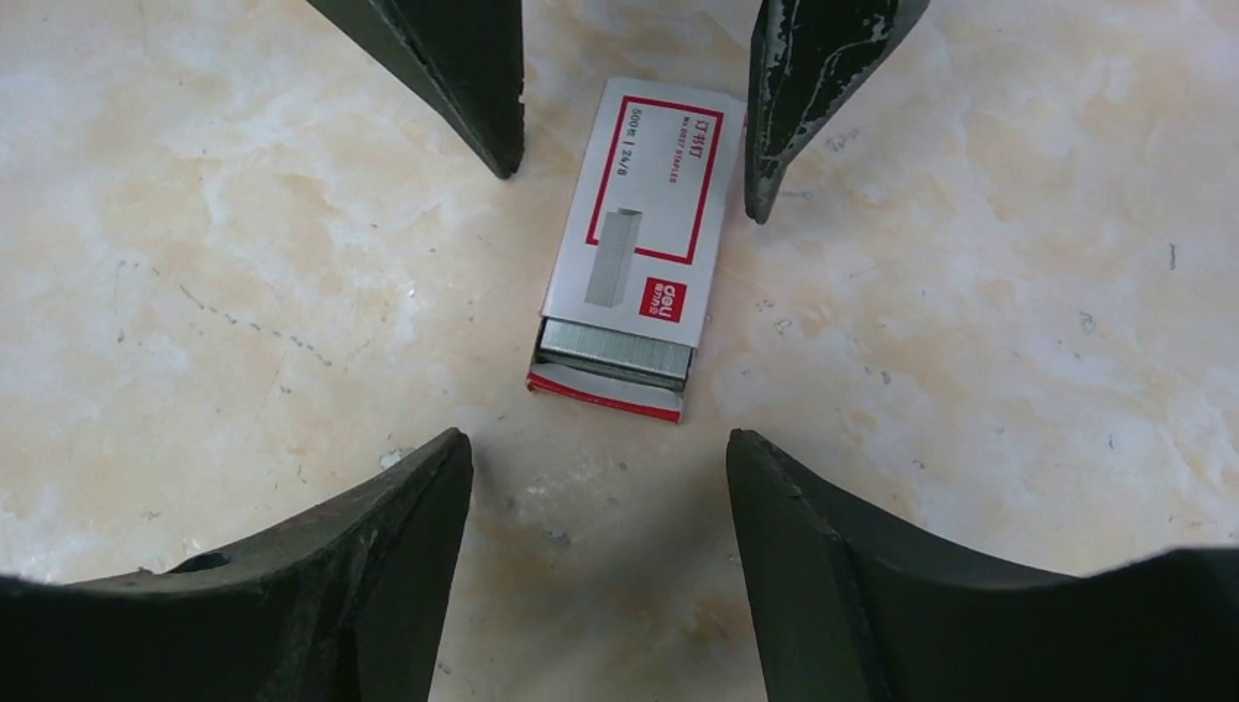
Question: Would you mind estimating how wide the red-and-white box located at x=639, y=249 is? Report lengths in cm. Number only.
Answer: 3.8

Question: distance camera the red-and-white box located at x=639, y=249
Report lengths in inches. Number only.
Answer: 6.1

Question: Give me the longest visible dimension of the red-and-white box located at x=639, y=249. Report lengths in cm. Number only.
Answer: 8.5

